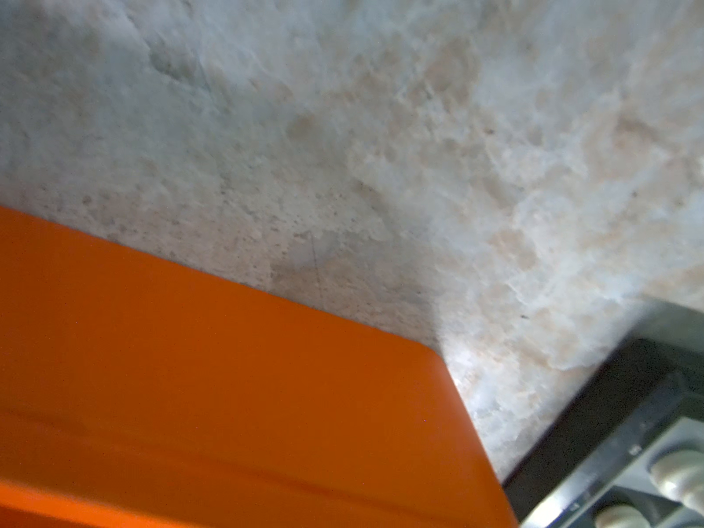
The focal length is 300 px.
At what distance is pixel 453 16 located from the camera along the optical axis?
70 mm

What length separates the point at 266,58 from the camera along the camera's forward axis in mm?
70

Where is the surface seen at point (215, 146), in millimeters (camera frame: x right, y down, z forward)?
(-36, -29, 77)

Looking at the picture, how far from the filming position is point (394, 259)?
91 mm

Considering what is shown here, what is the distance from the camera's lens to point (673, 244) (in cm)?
9.4

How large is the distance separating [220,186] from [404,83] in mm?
54

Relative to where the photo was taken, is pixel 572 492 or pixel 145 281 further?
pixel 572 492

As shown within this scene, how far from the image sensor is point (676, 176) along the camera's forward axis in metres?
0.086

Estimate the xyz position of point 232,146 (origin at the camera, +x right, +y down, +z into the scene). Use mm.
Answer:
(-32, -29, 77)

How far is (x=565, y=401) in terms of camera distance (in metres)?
0.116

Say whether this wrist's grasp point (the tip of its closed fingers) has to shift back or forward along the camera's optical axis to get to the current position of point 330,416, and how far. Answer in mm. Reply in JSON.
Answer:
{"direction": "back", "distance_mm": 28}

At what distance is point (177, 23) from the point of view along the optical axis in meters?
0.066

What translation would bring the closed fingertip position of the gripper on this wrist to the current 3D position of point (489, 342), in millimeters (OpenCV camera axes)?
(55, -28, 12)

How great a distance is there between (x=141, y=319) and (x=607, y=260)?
0.128 m

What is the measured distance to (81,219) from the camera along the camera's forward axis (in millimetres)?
82

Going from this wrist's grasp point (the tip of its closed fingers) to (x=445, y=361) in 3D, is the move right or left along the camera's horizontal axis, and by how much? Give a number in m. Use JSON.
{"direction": "right", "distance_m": 0.041}

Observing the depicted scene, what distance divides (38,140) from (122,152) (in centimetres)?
2.2

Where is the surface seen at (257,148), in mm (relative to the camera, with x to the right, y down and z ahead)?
(-25, -28, 77)

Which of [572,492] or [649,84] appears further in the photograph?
[572,492]

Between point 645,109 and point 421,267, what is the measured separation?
6.4cm

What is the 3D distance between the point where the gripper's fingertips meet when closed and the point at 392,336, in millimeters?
38

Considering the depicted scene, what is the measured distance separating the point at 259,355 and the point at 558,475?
4.74 inches

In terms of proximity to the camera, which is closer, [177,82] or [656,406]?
[177,82]

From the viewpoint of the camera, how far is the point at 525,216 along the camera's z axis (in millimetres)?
88

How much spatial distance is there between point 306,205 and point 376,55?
0.038m
